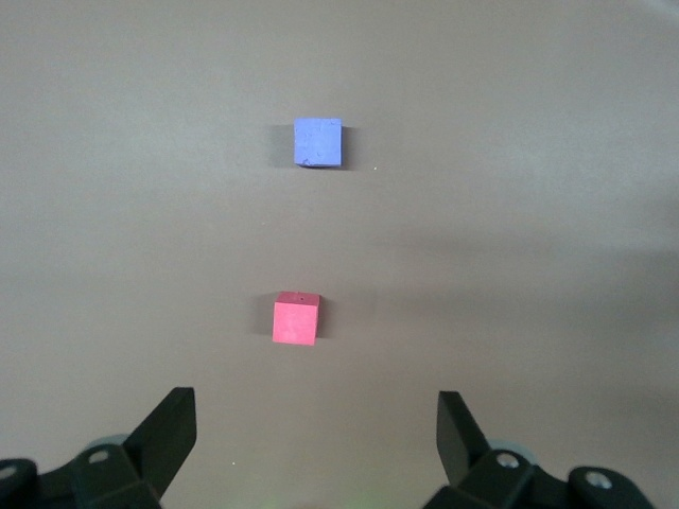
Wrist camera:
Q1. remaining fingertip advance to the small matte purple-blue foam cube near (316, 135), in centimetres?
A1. 38.6 cm forward.

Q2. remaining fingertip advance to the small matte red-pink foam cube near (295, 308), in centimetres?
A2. 41.0 cm forward.

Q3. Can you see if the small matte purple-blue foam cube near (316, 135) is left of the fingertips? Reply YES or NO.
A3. YES

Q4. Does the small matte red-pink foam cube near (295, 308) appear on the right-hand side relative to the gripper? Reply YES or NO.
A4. NO

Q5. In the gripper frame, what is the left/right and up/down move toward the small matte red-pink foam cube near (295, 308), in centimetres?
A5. 5.7 cm left and 4.2 cm down.

